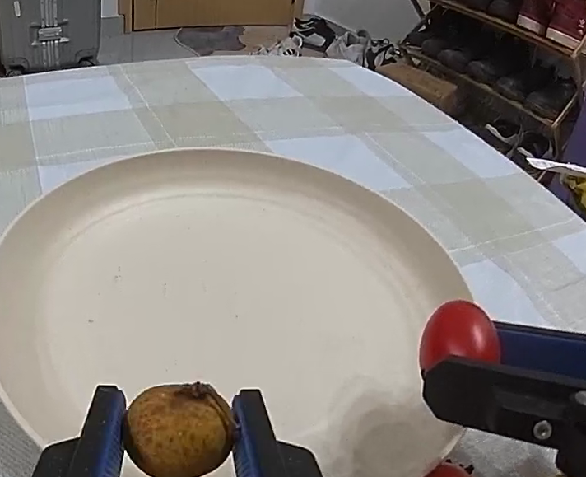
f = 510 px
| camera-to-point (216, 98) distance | 17.3 inches |
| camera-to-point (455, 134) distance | 19.1 inches |
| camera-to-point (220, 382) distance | 8.1 inches |
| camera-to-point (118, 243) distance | 10.1 inches |
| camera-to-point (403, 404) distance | 8.4 inches |
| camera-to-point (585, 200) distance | 35.4 inches |
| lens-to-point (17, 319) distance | 7.6 inches |
